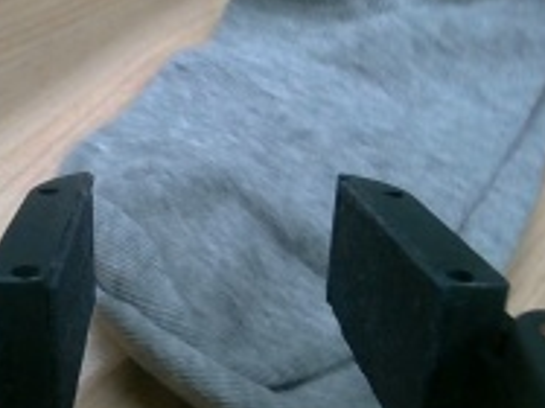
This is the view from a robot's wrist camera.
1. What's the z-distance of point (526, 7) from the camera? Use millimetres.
approx. 195 millimetres
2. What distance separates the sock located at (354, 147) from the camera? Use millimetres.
approx. 145 millimetres
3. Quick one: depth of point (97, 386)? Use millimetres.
approx. 111 millimetres
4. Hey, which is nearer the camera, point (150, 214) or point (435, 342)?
point (435, 342)
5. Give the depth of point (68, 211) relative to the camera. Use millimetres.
approx. 80 millimetres
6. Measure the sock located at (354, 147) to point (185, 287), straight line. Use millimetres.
approx. 56 millimetres
